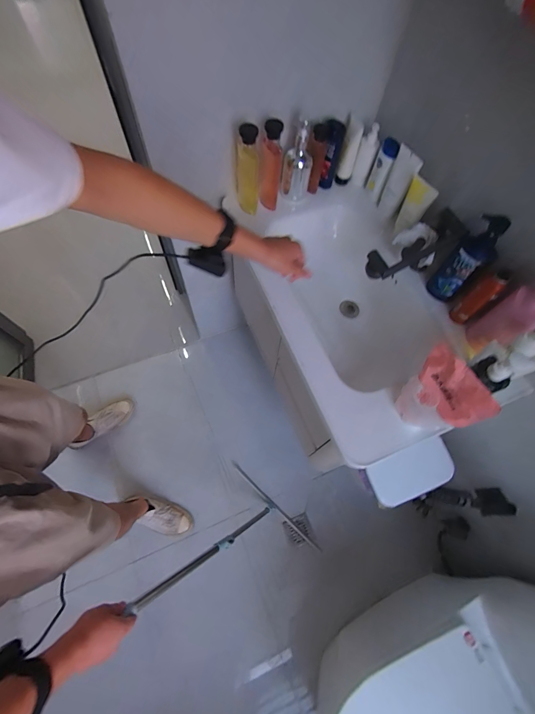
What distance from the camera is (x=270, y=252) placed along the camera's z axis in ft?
1.97

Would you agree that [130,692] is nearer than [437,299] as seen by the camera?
No

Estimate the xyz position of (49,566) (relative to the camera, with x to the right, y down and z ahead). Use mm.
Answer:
(-360, 344, 539)

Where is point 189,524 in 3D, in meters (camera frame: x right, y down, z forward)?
(-0.316, 0.678, 1.326)

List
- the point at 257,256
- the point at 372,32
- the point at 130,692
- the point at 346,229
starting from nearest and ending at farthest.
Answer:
the point at 257,256 < the point at 372,32 < the point at 346,229 < the point at 130,692

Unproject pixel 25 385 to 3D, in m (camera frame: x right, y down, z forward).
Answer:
(-0.480, 0.056, 0.647)

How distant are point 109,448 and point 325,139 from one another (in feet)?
4.94

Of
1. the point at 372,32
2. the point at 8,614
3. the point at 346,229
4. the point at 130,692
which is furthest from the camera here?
the point at 130,692

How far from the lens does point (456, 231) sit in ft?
2.37

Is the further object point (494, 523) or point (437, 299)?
point (494, 523)

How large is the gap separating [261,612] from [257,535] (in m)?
0.29

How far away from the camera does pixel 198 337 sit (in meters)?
1.69

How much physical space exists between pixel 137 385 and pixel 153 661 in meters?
1.15

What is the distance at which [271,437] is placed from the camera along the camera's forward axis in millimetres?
1700

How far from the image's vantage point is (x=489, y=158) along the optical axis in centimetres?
78.0

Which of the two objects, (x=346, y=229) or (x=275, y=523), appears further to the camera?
(x=275, y=523)

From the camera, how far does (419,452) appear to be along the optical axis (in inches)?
39.60

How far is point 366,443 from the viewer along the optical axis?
688 mm

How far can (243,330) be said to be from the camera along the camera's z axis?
5.377 ft

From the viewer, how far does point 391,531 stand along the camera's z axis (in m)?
1.52

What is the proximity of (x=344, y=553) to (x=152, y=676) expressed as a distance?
3.034 feet

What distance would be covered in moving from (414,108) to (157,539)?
169.0 cm

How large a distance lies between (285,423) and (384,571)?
31.38 inches
